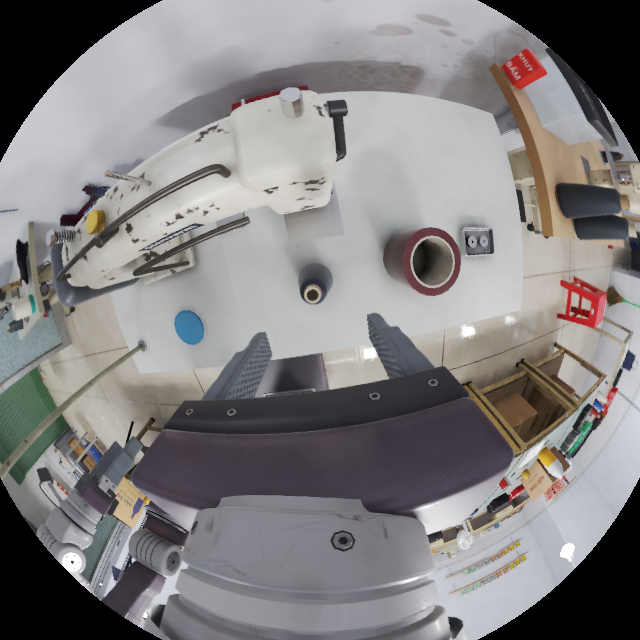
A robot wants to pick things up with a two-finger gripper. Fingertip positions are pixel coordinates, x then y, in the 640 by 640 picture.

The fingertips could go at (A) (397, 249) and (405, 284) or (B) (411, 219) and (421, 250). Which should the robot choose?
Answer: B

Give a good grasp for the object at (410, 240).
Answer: [[399, 288], [413, 266]]

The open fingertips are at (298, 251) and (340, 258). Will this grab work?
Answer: No

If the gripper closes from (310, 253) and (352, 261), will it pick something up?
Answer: No

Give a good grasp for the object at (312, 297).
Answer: [[293, 282], [335, 288]]

